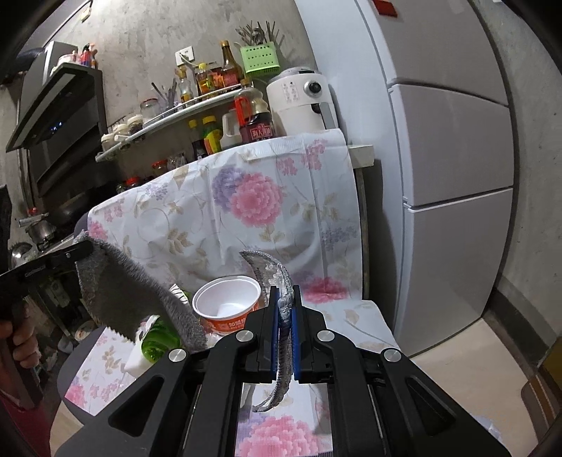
[INFO] line length the surface at (x=240, y=225) to the surface at (x=354, y=332): 30.7 cm
[INFO] depth reading for the surface at (x=387, y=212): 54.0 cm
[INFO] the surface at (x=302, y=110) compared to the surface at (x=116, y=341), nearer: the surface at (x=116, y=341)
[INFO] spatial distance the surface at (x=174, y=214) to the surface at (x=302, y=110): 49.1 cm
